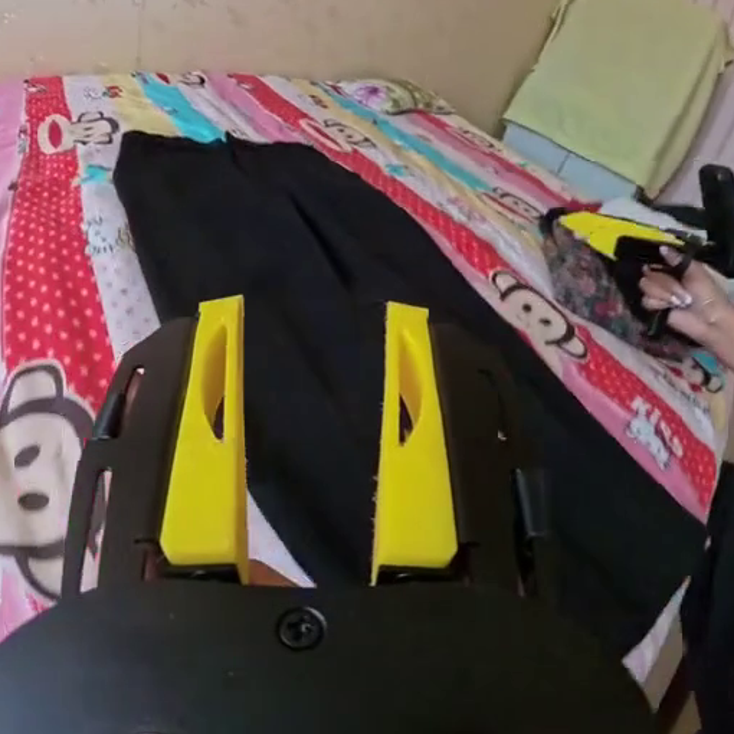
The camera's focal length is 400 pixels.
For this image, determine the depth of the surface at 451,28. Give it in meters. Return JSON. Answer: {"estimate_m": 1.315}
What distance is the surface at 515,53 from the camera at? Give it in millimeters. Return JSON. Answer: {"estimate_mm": 1623}
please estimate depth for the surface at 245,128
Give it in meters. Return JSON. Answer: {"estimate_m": 0.760}
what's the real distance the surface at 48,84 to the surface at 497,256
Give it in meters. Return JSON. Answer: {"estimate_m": 1.119}
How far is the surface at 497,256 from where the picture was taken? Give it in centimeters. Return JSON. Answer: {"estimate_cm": 65.2}
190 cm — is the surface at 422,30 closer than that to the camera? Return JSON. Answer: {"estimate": true}
